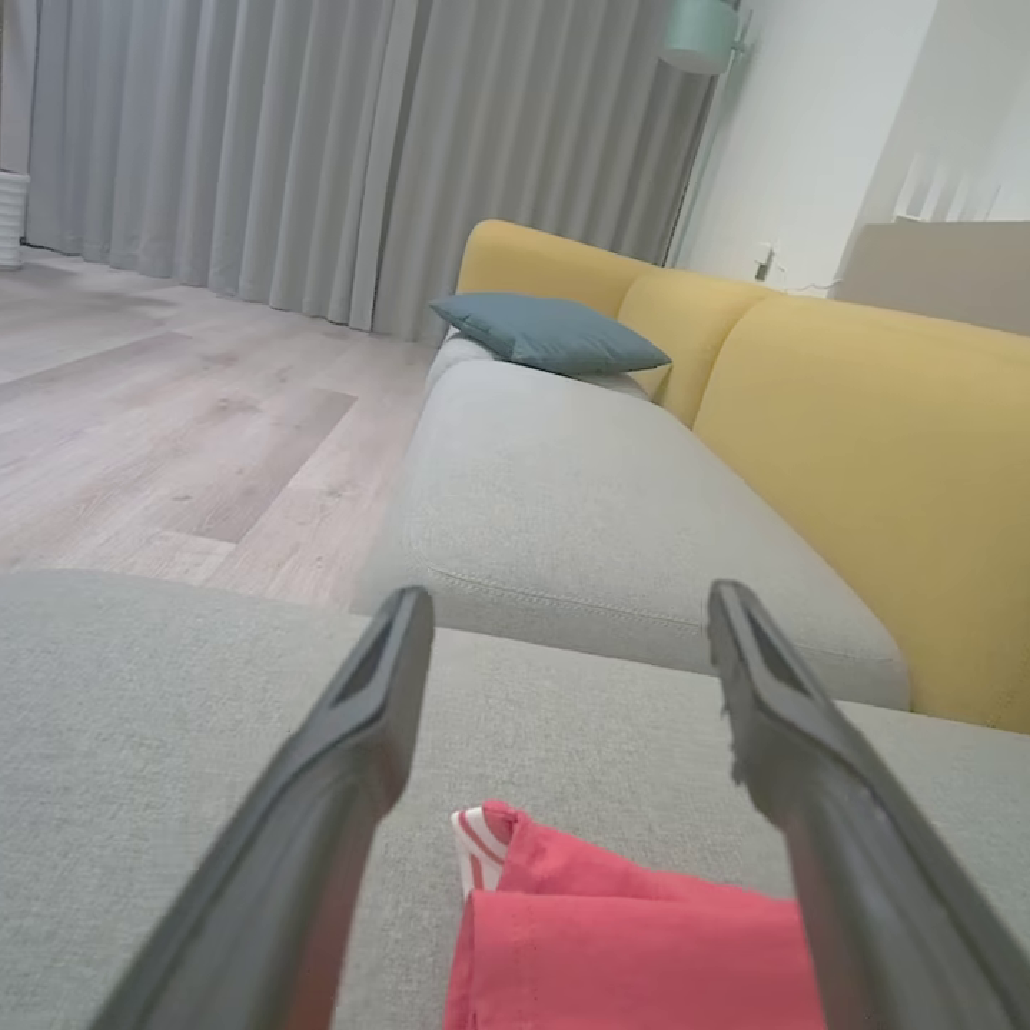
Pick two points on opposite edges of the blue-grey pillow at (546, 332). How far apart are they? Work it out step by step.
Real size ≈ 63.3 cm
Opposite edges: (433, 303), (665, 363)
Size in the image = √((665 - 433)² + (363 - 303)²) = 240 px
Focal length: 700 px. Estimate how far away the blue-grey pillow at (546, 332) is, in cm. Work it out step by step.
Depth = focal length · real size / size in the image = 700 · 63.3 / 240 = 184.6 cm
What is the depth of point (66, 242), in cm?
329.0
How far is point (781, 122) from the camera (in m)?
2.41
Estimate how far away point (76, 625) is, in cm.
37.0
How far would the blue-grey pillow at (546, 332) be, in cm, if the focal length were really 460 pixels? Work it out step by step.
Depth = focal length · real size / size in the image = 460 · 63.3 / 240 = 121.3 cm
